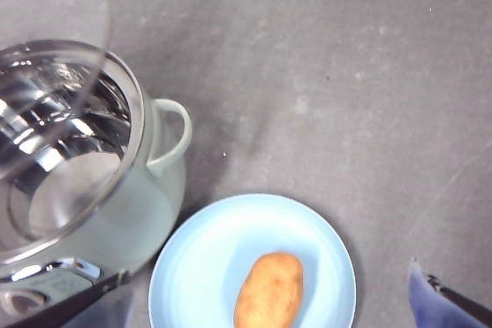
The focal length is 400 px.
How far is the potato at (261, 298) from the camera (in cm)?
36.1
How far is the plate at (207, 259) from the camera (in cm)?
38.1
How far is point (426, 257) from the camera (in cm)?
40.6
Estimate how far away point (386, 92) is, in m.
0.495
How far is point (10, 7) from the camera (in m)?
0.641
